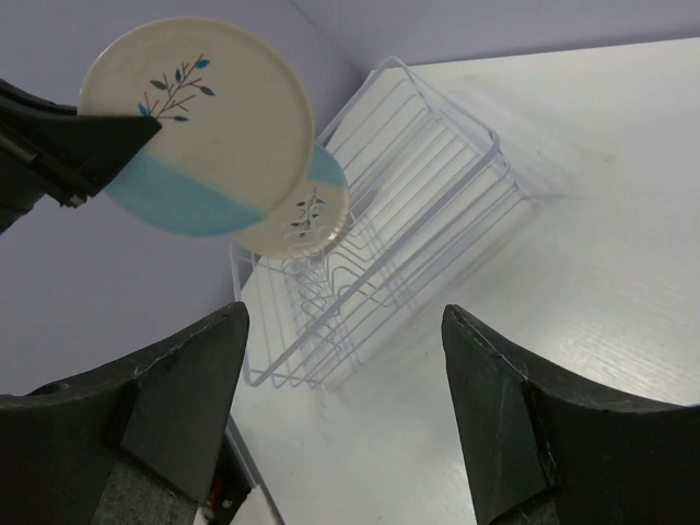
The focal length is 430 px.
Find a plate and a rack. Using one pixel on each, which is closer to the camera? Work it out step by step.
Plate: at (302, 226), depth ≈ 69.0 cm
Rack: at (431, 181), depth ≈ 61.2 cm
Depths: 61.2 < 69.0
Closer to the camera: rack
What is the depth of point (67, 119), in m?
0.338
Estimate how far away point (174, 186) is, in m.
0.411
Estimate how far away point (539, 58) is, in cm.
55.8
